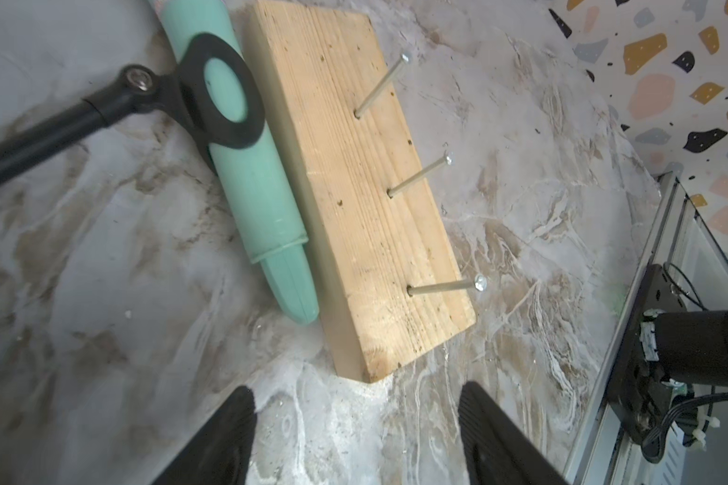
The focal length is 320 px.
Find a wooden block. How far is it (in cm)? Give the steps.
Pixel: (378, 247)
Edge pixels: (294, 3), (411, 360)
Span in the image = √((411 − 294)² + (360 − 3)²) = 376 px
Real span ≈ 20.0 cm
Distance from the camera = focal length × real span ÷ span in the image = 320 × 20.0 ÷ 376 = 17.0 cm
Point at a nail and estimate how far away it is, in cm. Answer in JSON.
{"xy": [369, 100], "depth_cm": 18.3}
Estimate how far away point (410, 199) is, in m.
0.190
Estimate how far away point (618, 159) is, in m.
0.418
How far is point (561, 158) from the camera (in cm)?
35.5
